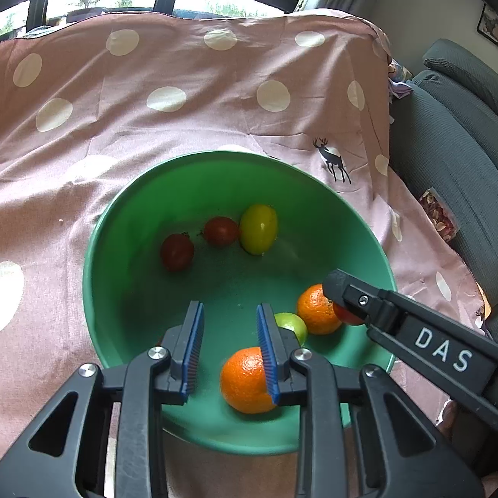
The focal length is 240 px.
<question>Estimate the red tomato's real width, not how big it looks in the image. Report lengths in centimetres.</question>
<answer>The real-world width of the red tomato is close to 3.3 centimetres.</answer>
<question>Could a parallel gripper set to 6 centimetres close around the yellow fruit? Return a boolean.</question>
<answer>True</answer>
<question>Say which is nearer to the lens: the orange or the yellow fruit.</question>
<answer>For the orange versus the yellow fruit, closer to the camera is the orange.</answer>
<question>From the camera, how far is the green bowl? Report lengths in centimetres.</question>
<answer>From the lens, the green bowl is about 9.4 centimetres away.</answer>
<question>Range to the red tomato? Report lengths in centimetres.</question>
<answer>The distance between the lens and the red tomato is 20.5 centimetres.</answer>
